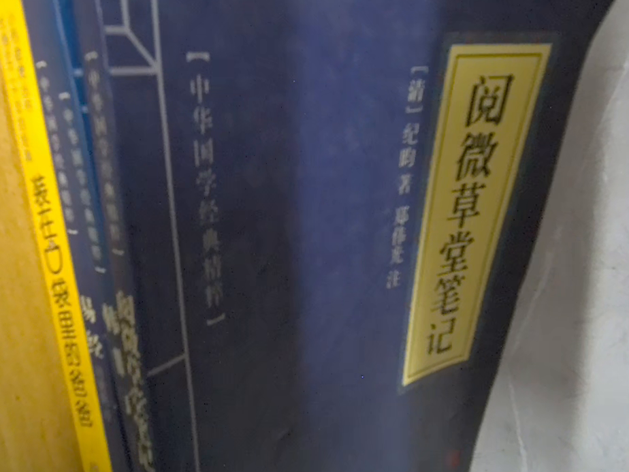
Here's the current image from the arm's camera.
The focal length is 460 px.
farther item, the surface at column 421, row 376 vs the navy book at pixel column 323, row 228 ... The surface at column 421, row 376.
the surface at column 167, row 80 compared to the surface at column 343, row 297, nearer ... The surface at column 167, row 80.
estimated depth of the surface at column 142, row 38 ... 6.8cm.
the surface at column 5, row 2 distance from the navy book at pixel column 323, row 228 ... 7.9cm.
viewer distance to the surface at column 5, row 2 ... 7.7cm.
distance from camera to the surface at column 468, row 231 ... 14.6cm.
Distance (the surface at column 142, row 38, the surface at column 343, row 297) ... 7.5cm.
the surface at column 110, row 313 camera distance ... 8.3cm.
